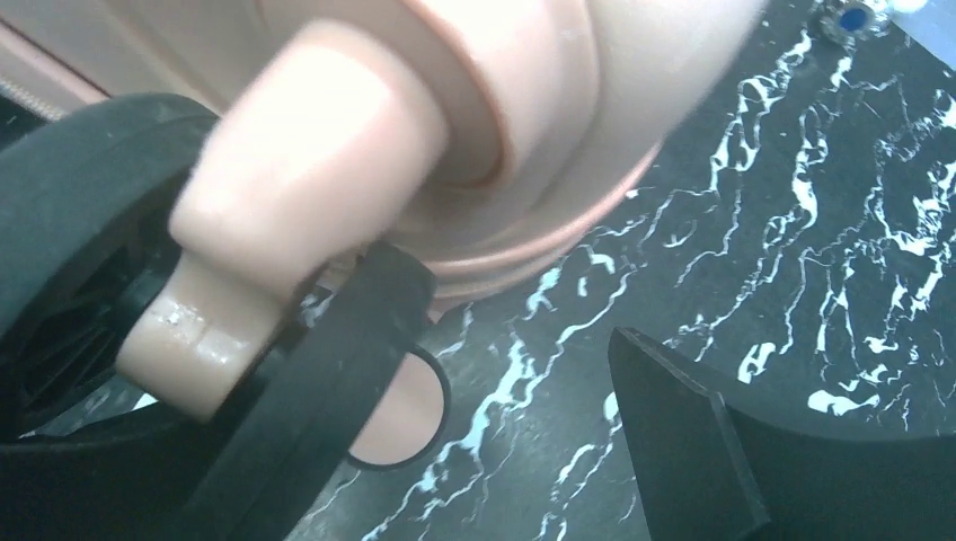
L/R of the wheel located at (x=94, y=171) w.r.t. gripper ... Left.
